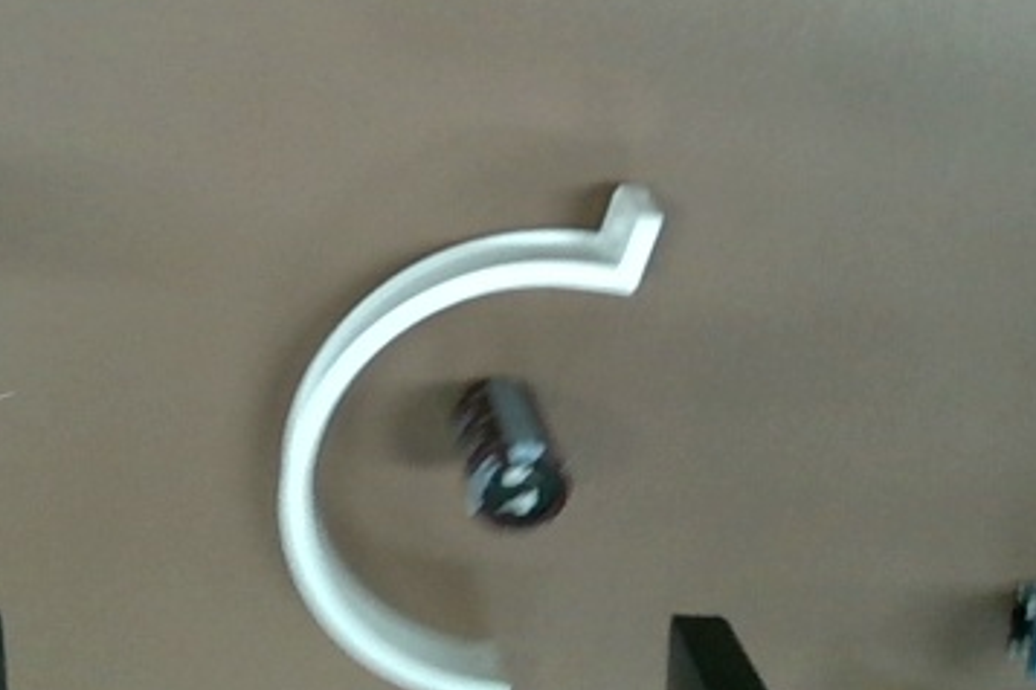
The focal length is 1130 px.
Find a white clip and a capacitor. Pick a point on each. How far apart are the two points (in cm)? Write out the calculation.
White clip: pixel (303, 476), depth ≈ 34.4 cm
Capacitor: pixel (509, 450), depth ≈ 32.1 cm
Offset across the image ≈ 6.2 cm
Depth offset = 34.4 - 32.1 = 2.3 cm
Distance = sqrt(offset across the image^2 + depth offset^2) = sqrt(6.2^2 + 2.3^2) = 6.6 cm
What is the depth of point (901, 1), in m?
0.335
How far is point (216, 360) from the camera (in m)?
0.353
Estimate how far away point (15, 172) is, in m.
0.328
